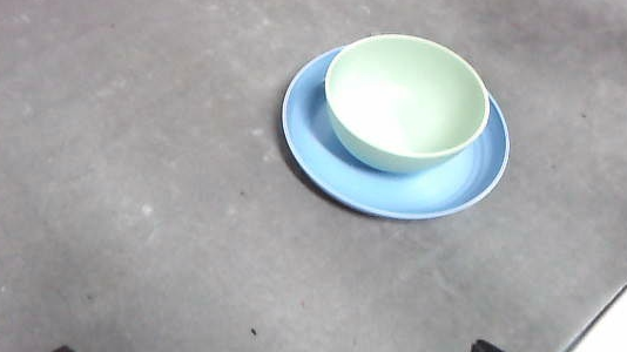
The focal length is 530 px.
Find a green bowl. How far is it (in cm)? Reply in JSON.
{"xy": [409, 107], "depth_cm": 50.8}
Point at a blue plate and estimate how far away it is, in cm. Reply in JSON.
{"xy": [443, 189], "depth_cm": 46.3}
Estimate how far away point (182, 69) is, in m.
0.520
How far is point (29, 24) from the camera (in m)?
0.537
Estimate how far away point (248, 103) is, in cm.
50.5
